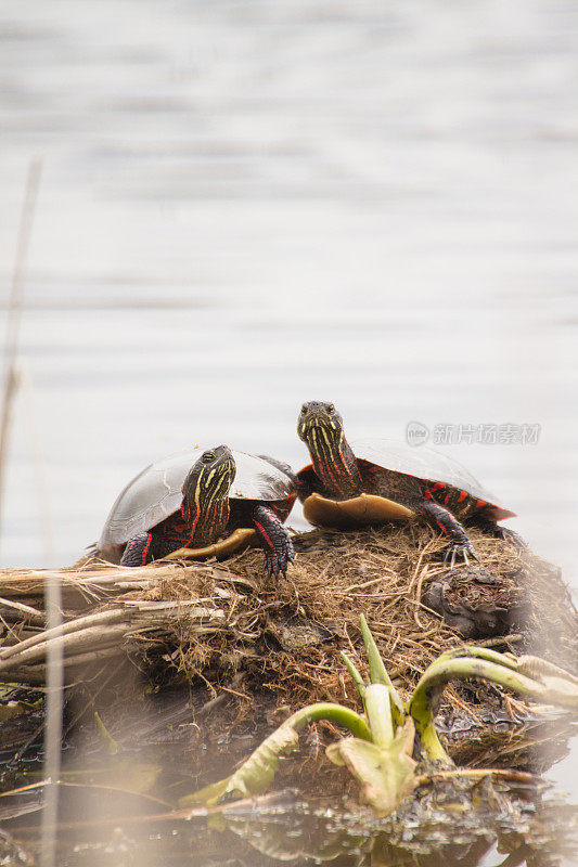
the painted turtle at pixel x=387, y=483 distance from viewpoint (cm) = 58
the point at x=76, y=732 distance from viewpoint (cm) = 41
the point at x=256, y=710 distance from viewpoint (cm) = 42
the point at x=170, y=529 distance from viewpoint (cm) = 53
